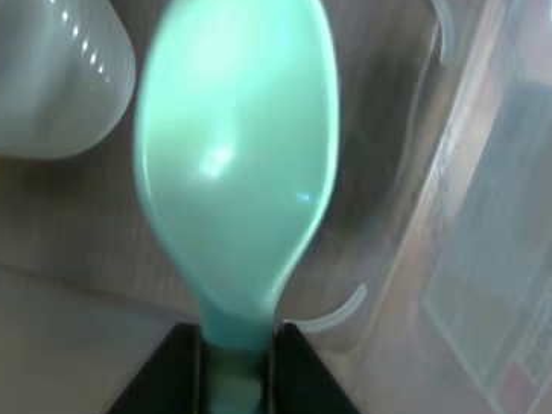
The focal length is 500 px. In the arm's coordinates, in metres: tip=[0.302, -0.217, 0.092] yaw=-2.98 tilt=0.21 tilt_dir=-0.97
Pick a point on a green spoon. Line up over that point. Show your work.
Green spoon: pixel (231, 204)
Where the gripper would land: (222, 348)
Error right in the picture ≈ 0.000 m
Error up in the picture ≈ 0.025 m
Picture right, in the arm's axes = (cos(yaw), sin(yaw)) = (cos(-2.98), sin(-2.98)) = (-0.987, -0.161)
Picture up, in the arm's axes = (-sin(yaw), cos(yaw)) = (0.161, -0.987)
Move = error right × picture right + error up × picture up = 0.000 × (-0.987, -0.161) + 0.025 × (0.161, -0.987) = (0.004, -0.025) m
Target = tip + move = (0.302, -0.217) + (0.004, -0.025) = (0.306, -0.242) m
Distance to move = √(0.004² + (-0.025)²) = 0.025 m
Already lined up (within 0.02 m)? 0.025 ≥ 0.02, so no
